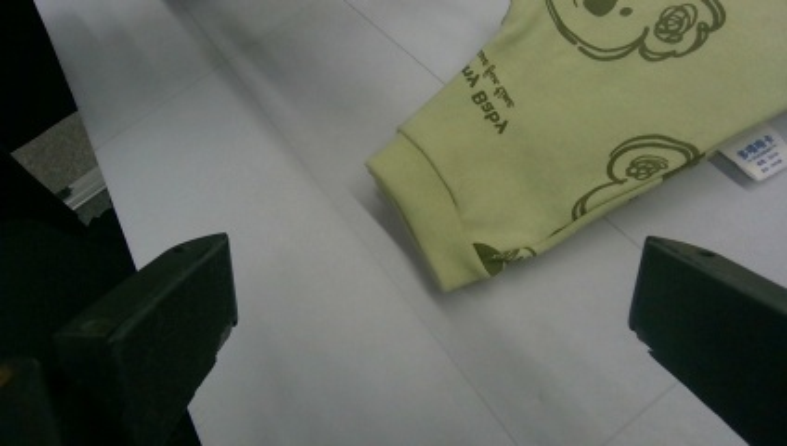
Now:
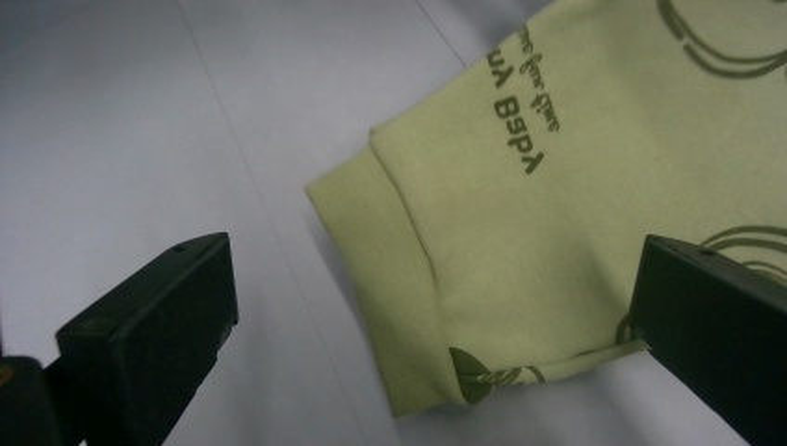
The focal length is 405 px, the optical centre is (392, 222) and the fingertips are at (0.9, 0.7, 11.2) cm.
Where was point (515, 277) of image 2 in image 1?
[504, 195]
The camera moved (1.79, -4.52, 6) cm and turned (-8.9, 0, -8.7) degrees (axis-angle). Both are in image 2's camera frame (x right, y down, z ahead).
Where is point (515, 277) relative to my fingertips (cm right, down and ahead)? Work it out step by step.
In image 1: (504, 195)
Lens distortion: small
Without the rotation = (504, 195) rotated by (8.9, 0, 8.7) degrees = (514, 149)
Shift in y = 149 - 277 = -128 px
Pixels from centre = 149 - 222 = -73 px
Depth = (focal length · move down - pixels from centre · move ahead) / shift = (405 · (-4.52) - (-73) · 6) / (-128) = (-1830.6 - (-438)) / (-128) = -1392.6 / (-128) = 10.9 cm
Right of the camera = (x - centre x) · depth / focal length = (515 - 392) · 10.9 / 405 = 3.3 cm
Down from the camera = (y - centre y) · depth / focal length = (277 - 222) · 10.9 / 405 = 1.5 cm
From the fingertips = (right, down, depth) - fingertips = (3.3, 1.5, 10.9) - (0.9, 0.7, 11.2) = (2.4, 0.8, -0.3) cm
Between the fingers? maybe
